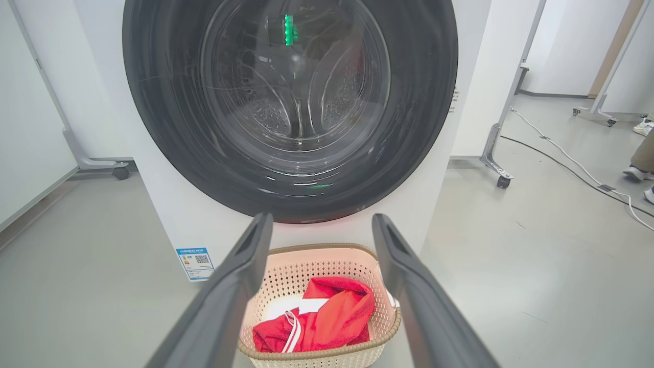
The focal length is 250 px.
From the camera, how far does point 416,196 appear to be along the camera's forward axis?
0.512 metres

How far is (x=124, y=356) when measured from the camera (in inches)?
15.61

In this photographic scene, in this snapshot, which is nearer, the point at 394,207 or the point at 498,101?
the point at 394,207

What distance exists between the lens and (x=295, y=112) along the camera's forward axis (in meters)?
0.449

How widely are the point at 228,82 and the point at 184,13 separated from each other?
105mm

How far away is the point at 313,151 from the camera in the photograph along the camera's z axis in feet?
1.523

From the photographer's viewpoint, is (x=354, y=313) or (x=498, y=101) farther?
(x=498, y=101)

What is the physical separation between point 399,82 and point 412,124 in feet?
0.231

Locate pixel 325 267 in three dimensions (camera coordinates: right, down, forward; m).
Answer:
(-0.006, 0.156, 0.540)

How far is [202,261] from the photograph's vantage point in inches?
22.31

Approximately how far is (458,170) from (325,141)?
3.069ft

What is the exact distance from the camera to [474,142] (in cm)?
108.2

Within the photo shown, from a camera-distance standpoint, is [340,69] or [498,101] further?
[498,101]

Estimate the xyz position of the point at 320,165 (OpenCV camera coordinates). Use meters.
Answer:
(-0.014, -0.056, 0.466)

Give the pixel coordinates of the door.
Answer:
(292, 101)

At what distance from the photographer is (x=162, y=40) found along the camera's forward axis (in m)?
0.319

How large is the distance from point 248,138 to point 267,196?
4.19 inches

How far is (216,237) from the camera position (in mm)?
534
